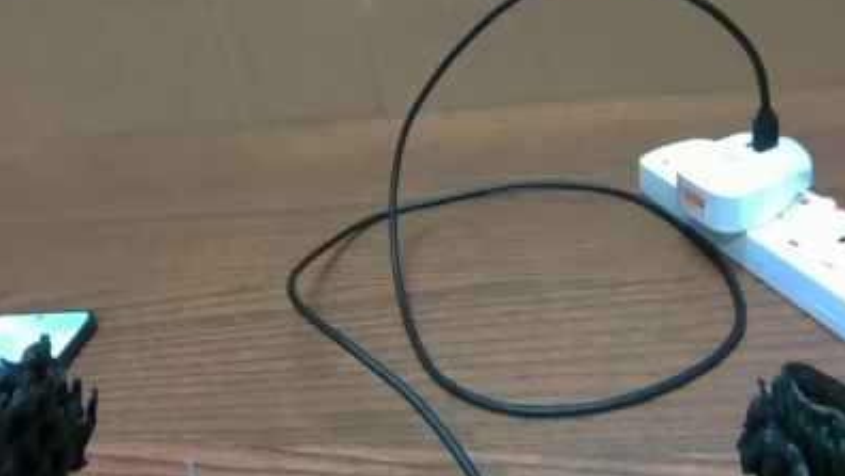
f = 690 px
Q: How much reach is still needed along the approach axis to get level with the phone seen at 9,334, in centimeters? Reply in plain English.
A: 25.7 centimeters forward.
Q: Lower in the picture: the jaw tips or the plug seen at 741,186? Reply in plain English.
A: In the picture, the jaw tips appear lower than the plug seen at 741,186.
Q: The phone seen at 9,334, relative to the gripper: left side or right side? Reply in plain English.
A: Left!
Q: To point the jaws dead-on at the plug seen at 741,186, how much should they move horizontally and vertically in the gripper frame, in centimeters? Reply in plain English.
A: Go 16.3 centimeters right and 10.3 centimeters down.
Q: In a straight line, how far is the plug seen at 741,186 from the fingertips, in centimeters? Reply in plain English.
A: roughly 31.9 centimeters
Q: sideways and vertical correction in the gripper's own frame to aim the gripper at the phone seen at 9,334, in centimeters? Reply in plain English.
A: Move 25.9 centimeters left and 20.8 centimeters down.
